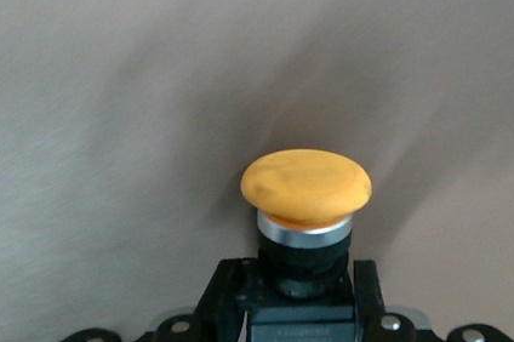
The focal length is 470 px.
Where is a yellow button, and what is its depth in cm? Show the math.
Position in the image: (307, 189)
Opposite edges: (241, 189), (371, 189)
Size in the image = 371 - 241 = 130 px
True size ≈ 3.7 cm
Distance from the camera = focal length × true size / size in the image = 470 × 3.7 / 130 = 13.4 cm
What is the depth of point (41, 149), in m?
0.15
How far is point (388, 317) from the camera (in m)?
0.12
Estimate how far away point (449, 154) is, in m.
0.18
